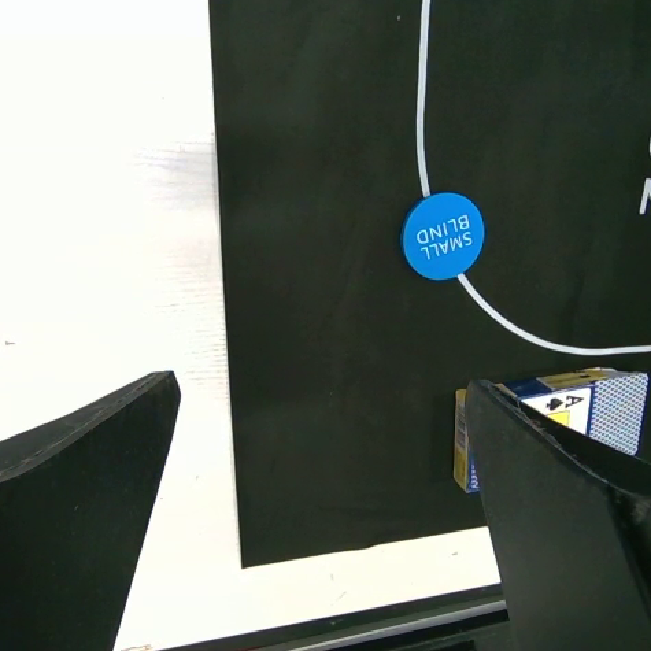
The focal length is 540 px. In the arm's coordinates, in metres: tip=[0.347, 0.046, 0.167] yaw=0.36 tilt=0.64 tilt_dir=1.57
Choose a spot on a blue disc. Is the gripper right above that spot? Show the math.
Blue disc: pixel (444, 229)
Where the gripper would land: (261, 278)
Offset right in the image ≈ 0.105 m
Offset up in the image ≈ 0.024 m
Image right, in the arm's axes = (cos(yaw), sin(yaw)) = (cos(0.36), sin(0.36)) = (0.936, 0.352)
Image up, in the arm's axes = (-sin(yaw), cos(yaw)) = (-0.352, 0.936)
Move = offset right * image right + offset up * image up = 0.105 * (0.936, 0.352) + 0.024 * (-0.352, 0.936) = (0.090, 0.059) m
Goal = tip + move = (0.347, 0.046) + (0.090, 0.059) = (0.437, 0.105) m
Length of the move = sqrt(0.090^2 + 0.059^2) = 0.108 m
Lined up (within 0.02 m)? 0.108 >= 0.02, so no
